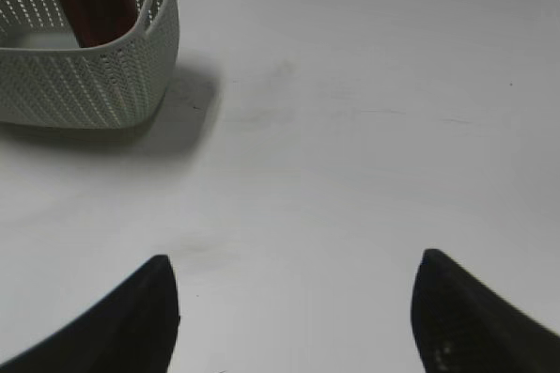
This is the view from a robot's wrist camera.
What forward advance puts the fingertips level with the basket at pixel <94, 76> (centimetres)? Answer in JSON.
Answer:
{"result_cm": 23.2}
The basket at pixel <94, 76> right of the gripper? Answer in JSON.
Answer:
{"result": false}
